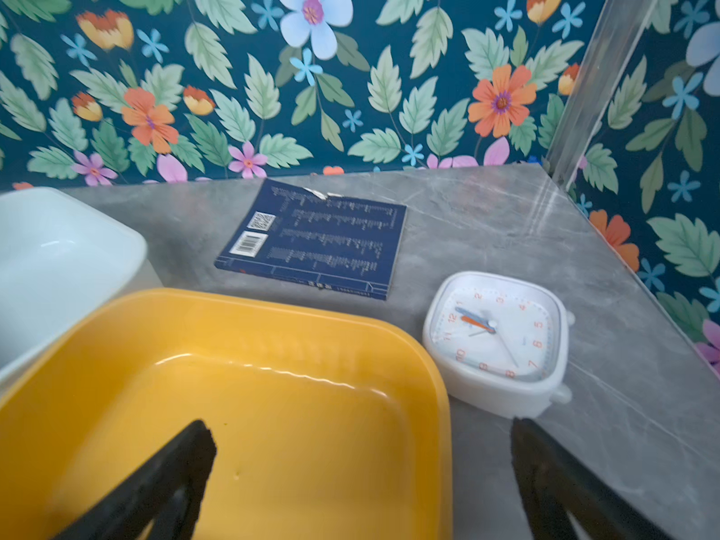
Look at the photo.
Carrying the yellow bin at (314, 390) to the white container at (14, 267) means a horizontal move to the left in the frame.
Distance to the camera of the yellow bin at (314, 390), compared with the white container at (14, 267): closer.
The white container at (14, 267) is the target; the vertical direction the yellow bin at (314, 390) needs to travel in the image is up.
